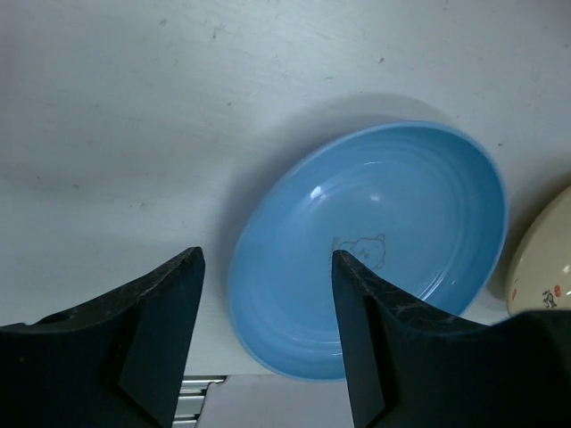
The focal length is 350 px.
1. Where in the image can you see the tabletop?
<107, 107>
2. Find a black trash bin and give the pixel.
I'd need a view that shows the black trash bin, and this one doesn't.
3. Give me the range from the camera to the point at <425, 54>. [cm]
19.8cm
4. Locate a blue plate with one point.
<401, 205>
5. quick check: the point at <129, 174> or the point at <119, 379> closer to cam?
The point at <119, 379>
